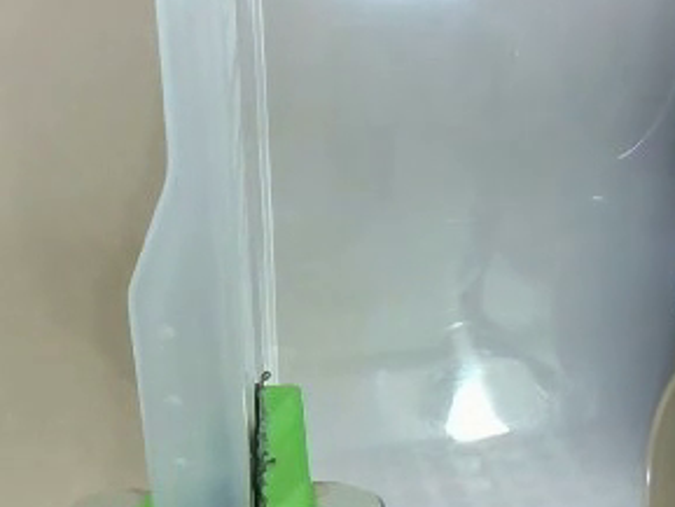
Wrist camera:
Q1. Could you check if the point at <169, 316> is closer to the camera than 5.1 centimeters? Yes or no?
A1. No.

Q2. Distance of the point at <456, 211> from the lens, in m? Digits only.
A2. 0.205

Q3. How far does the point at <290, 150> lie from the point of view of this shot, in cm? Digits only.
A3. 19.4

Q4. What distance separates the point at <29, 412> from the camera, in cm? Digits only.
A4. 22.5

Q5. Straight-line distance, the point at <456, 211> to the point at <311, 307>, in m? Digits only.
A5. 0.042

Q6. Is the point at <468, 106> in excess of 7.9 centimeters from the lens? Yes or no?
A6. Yes.

